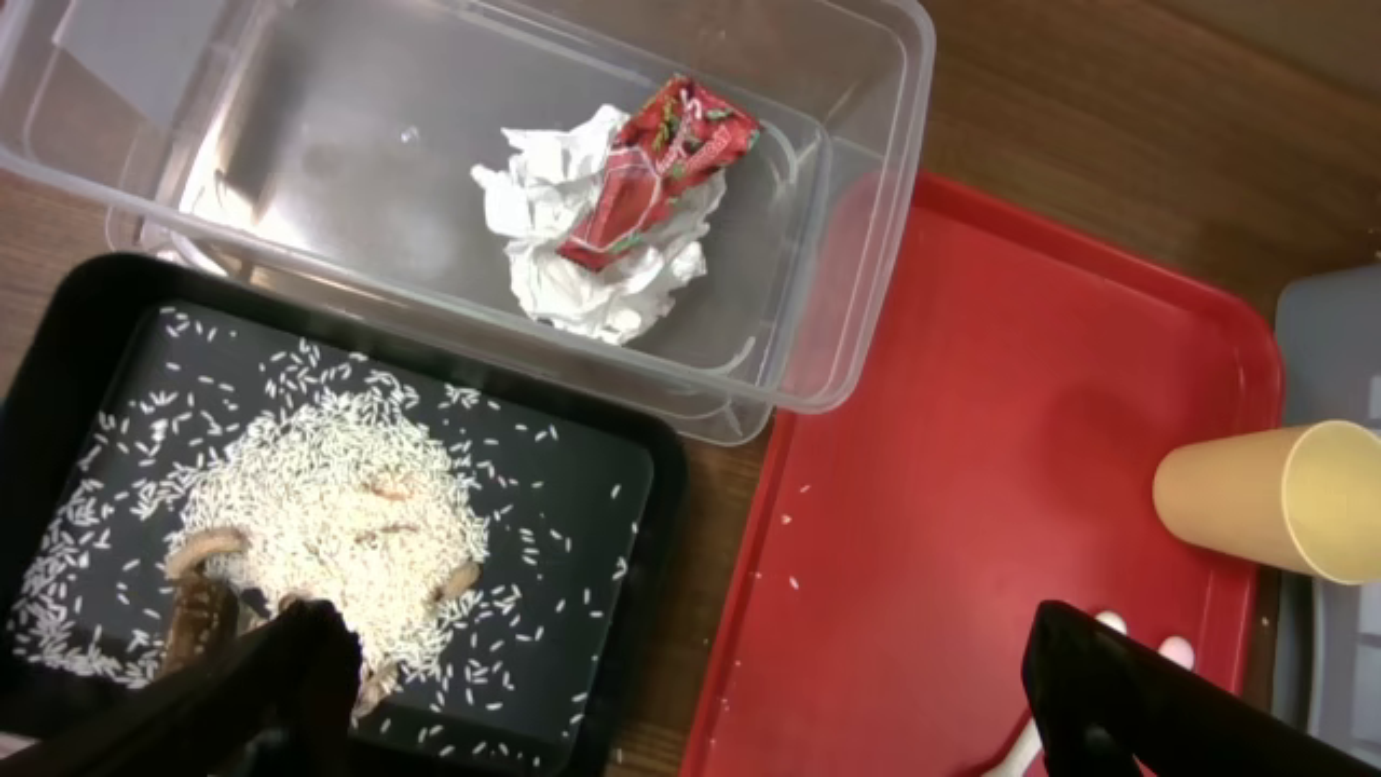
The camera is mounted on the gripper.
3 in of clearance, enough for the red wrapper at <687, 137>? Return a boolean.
true
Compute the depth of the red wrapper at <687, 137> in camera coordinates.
around 0.351 m
